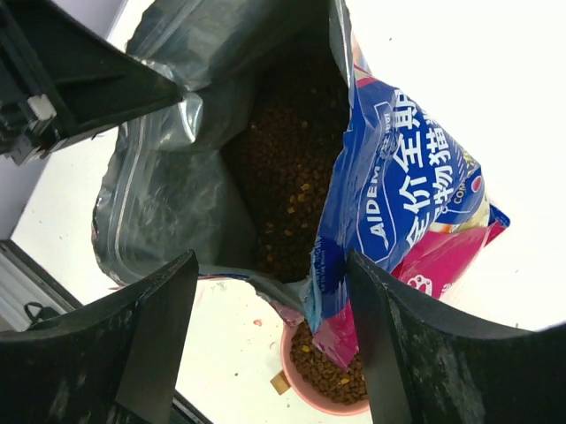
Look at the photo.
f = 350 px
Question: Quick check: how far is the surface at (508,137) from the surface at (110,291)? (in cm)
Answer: That's roughly 59.8 cm.

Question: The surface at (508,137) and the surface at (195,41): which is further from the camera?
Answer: The surface at (508,137), it's more distant.

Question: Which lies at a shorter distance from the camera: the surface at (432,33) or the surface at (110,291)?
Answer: Should be the surface at (432,33).

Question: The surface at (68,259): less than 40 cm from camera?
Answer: No.

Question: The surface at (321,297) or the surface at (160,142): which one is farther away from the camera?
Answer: The surface at (160,142), by depth.

